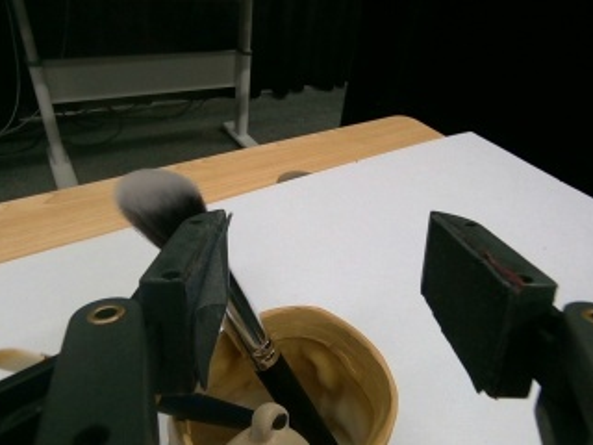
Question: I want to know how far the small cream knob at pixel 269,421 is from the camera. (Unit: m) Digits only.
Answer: 0.098

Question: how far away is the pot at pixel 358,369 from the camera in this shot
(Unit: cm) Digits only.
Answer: 15.7

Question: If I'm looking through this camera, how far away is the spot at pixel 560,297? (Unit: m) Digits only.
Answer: 0.298

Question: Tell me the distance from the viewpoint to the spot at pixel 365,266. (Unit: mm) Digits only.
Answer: 297

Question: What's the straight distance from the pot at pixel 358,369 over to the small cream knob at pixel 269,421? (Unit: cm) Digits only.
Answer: 6.7

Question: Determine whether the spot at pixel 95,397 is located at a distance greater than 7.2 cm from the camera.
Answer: no

